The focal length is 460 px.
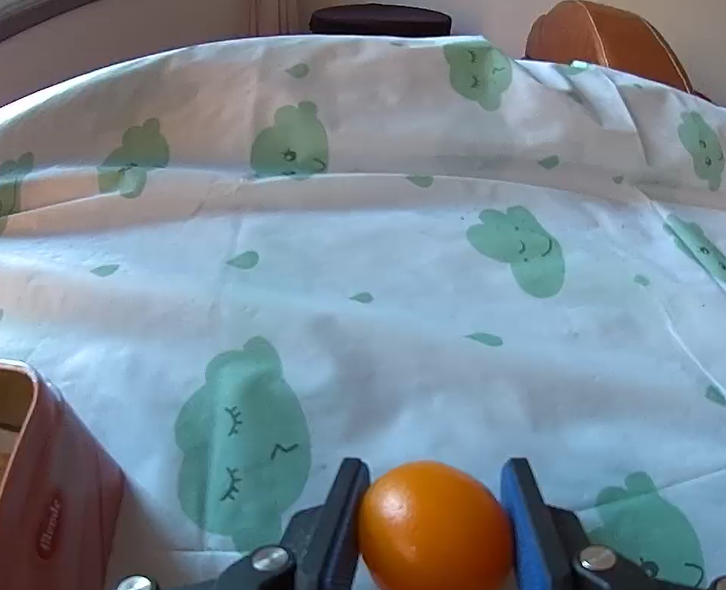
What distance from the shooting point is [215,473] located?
0.400ft

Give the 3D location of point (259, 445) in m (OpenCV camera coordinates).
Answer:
(-0.031, 0.043, 0.129)

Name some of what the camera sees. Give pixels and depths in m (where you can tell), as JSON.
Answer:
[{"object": "round worktop", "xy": [416, 262], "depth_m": 0.192}, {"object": "pink rectangular metal tin", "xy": [41, 518]}, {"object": "smooth round orange fruit", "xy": [436, 541], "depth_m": 0.083}]

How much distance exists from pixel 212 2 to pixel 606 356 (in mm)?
1998

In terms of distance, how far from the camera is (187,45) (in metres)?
1.511

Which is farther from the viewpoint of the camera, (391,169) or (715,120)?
(715,120)

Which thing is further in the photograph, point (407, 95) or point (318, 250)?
point (407, 95)

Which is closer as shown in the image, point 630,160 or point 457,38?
point 630,160

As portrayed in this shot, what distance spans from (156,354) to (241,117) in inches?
5.98

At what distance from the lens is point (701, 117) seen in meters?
0.264

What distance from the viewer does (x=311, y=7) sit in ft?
6.682

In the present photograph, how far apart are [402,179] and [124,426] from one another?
173mm

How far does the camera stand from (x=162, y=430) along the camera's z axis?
13.2cm

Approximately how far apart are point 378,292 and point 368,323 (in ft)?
0.064

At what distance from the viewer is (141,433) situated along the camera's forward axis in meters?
0.131

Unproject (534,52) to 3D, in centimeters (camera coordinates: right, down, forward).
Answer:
(64.9, -101.9, 160.2)

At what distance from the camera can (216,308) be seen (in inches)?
6.59

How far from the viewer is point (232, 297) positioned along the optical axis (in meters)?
0.171
